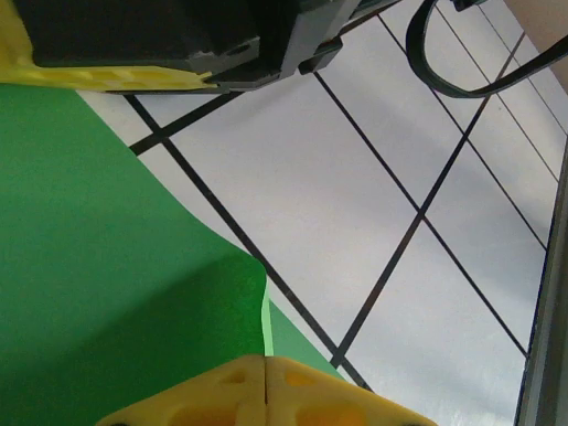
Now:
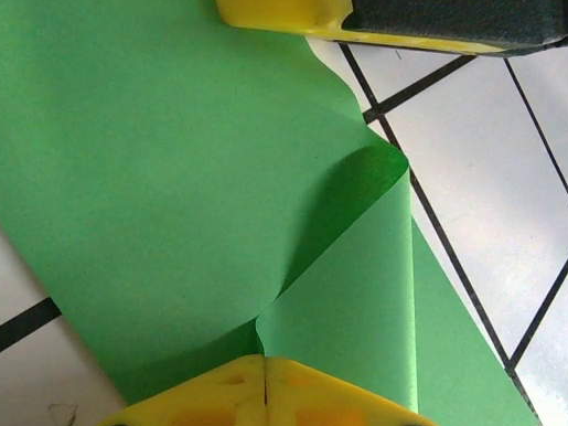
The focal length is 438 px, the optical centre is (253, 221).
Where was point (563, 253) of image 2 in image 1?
[394, 237]
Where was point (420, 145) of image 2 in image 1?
[215, 160]
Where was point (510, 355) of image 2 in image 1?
[338, 344]
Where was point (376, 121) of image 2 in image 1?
[159, 145]
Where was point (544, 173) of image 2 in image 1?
[367, 167]
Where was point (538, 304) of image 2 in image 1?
[369, 289]
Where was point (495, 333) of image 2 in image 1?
[321, 328]
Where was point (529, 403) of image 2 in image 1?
[366, 385]
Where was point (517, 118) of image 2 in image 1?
[331, 121]
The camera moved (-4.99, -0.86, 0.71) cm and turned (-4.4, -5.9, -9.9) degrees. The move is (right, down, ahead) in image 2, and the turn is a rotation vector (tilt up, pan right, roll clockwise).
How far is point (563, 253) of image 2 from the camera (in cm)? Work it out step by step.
Match in image 1: (394, 237)
Lens distortion: small
With the camera's turn undone = (394, 237) rotated by (4.4, 5.9, 9.9) degrees = (443, 232)
Disparity in x = 443 - 563 = -120 px
Pixels from centre = 443 - 253 = 190 px
Depth = (focal length × move right - pixels from centre × move ahead) / disparity = (438 × (-4.99) - 190 × 0.71) / (-120) = (-2185.62 - 134.9) / (-120) = -2320.52 / (-120) = 19.3 cm
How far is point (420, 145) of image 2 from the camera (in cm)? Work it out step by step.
Match in image 1: (215, 160)
Lens distortion: small
With the camera's turn undone = (215, 160) rotated by (4.4, 5.9, 9.9) degrees = (274, 124)
Disparity in x = 274 - 420 = -146 px
Pixels from centre = 274 - 253 = 21 px
Depth = (focal length × move right - pixels from centre × move ahead) / disparity = (438 × (-4.99) - 21 × 0.71) / (-146) = (-2185.62 - 14.91) / (-146) = -2200.53 / (-146) = 15.1 cm
